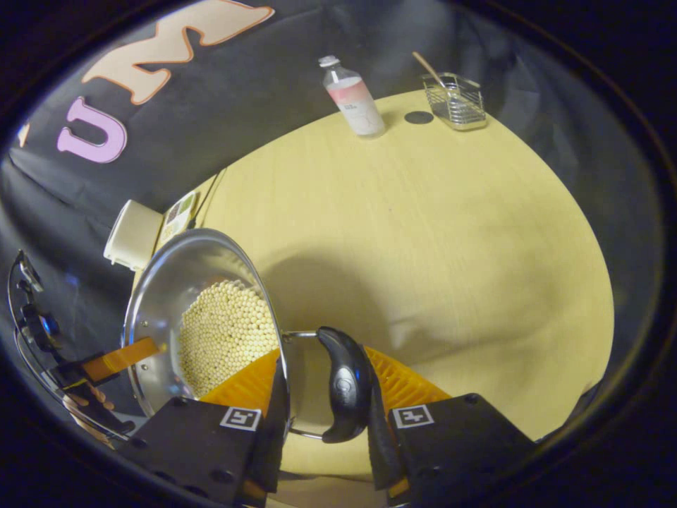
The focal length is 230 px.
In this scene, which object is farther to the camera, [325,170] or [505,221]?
[325,170]

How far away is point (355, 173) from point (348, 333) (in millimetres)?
265

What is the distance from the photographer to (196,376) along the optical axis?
0.212 m

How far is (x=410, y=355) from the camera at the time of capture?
0.209 meters

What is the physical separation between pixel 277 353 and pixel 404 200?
0.825 feet

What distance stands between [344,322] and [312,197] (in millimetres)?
221

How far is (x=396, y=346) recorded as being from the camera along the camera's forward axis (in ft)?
0.717

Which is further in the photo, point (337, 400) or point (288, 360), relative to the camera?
point (288, 360)

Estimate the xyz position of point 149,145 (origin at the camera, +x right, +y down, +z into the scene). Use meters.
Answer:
(-0.489, -0.335, 0.370)

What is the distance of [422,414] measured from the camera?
5.9 centimetres

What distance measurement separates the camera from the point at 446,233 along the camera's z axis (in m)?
0.244

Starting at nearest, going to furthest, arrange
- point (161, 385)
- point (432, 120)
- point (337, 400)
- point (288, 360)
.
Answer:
point (337, 400) < point (288, 360) < point (161, 385) < point (432, 120)

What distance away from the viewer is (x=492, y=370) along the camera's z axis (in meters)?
0.165

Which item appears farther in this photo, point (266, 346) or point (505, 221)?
point (505, 221)

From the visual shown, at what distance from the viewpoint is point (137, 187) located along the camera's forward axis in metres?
0.483

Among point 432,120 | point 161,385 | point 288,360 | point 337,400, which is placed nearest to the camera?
point 337,400

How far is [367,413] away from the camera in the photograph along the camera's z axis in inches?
3.31

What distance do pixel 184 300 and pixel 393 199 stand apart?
0.318 meters

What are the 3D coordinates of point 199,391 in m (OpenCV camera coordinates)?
(-0.179, 0.206, 0.202)

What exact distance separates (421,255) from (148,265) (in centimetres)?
32.9

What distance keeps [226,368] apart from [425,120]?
0.524 meters

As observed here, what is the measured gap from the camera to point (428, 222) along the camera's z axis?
258mm

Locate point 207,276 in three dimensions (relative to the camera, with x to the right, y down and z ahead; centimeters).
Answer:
(-15.1, 2.9, 23.0)
